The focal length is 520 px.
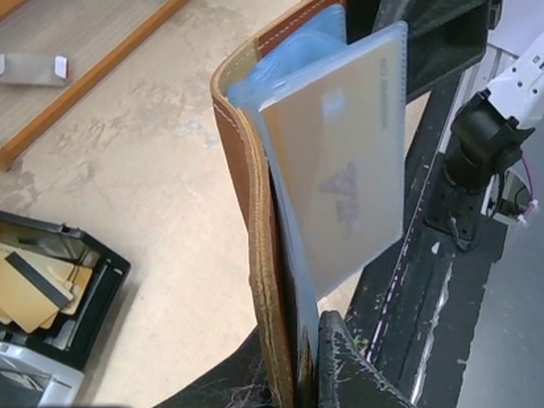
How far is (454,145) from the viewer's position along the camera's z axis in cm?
70.8

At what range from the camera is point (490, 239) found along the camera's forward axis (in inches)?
25.49

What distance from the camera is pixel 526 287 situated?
0.61 m

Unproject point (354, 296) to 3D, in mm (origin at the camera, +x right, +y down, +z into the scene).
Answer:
(98, 110, 600)

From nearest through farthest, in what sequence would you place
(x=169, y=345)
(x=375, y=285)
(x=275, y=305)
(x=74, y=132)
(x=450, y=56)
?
(x=275, y=305)
(x=450, y=56)
(x=169, y=345)
(x=375, y=285)
(x=74, y=132)

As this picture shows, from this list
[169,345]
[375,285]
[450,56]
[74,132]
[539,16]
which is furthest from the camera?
[539,16]

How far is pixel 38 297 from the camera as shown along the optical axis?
0.54m

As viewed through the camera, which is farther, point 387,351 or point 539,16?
point 539,16

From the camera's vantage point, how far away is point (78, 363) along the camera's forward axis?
49.9cm

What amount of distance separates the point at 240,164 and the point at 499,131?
0.53m

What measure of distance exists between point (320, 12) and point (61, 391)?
449mm

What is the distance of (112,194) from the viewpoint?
0.64 meters

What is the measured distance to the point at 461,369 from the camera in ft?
1.81

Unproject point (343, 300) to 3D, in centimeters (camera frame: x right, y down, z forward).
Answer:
(8.5, 11.3, 59.5)

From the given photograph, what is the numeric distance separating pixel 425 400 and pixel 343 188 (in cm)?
45.9

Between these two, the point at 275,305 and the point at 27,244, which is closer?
the point at 275,305

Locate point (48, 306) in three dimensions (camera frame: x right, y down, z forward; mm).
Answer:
(-224, 105, 540)

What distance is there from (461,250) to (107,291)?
0.42 m

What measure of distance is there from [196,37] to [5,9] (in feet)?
0.80

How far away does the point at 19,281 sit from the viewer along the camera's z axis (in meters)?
0.55

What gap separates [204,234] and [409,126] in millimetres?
342

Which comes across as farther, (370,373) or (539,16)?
(539,16)

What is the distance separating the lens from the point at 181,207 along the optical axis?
2.096 ft
